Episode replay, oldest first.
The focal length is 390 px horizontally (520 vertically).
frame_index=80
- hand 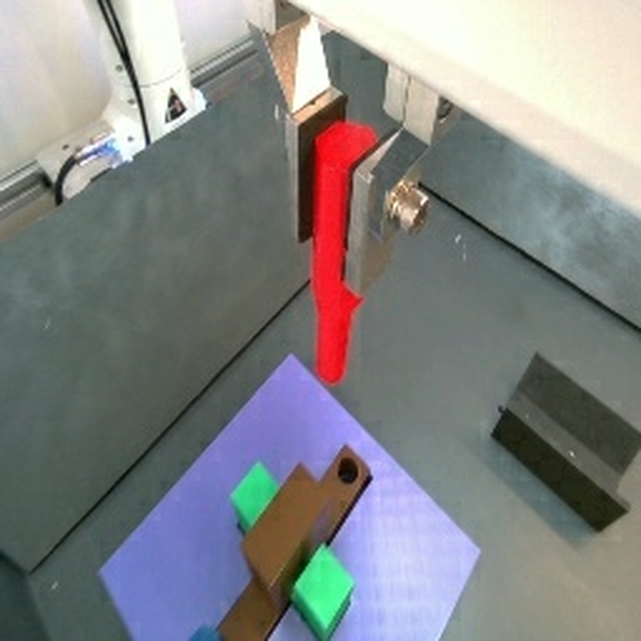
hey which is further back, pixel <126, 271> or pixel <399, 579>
pixel <126, 271>
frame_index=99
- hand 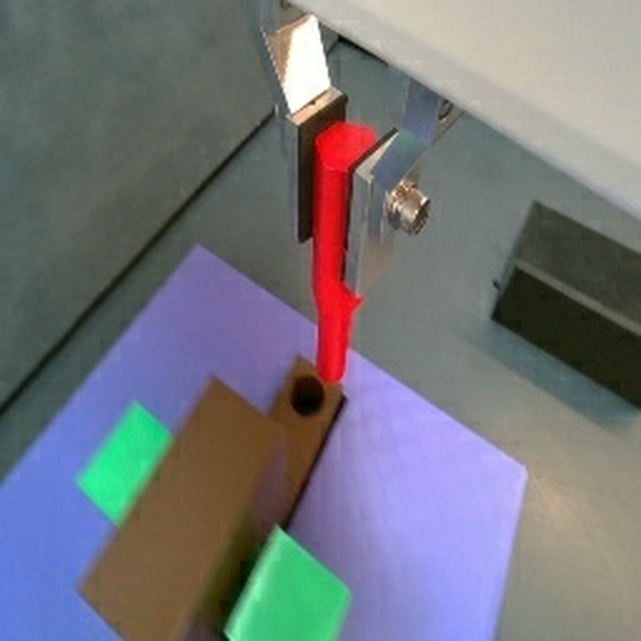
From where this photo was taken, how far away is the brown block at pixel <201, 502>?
approx. 0.118 m
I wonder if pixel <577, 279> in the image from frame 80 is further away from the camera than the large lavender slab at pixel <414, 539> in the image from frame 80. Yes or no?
yes
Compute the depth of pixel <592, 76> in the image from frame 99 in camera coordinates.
approx. 0.057 m
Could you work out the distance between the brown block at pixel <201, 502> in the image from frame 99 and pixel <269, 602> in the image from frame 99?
approx. 0.035 m
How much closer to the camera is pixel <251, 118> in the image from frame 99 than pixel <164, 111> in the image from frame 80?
0.145 m
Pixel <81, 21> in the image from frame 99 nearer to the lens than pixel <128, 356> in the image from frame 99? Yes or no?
no
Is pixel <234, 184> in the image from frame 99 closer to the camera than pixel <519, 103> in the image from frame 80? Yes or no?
no
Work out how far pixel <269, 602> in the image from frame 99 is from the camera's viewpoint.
approx. 0.128 m
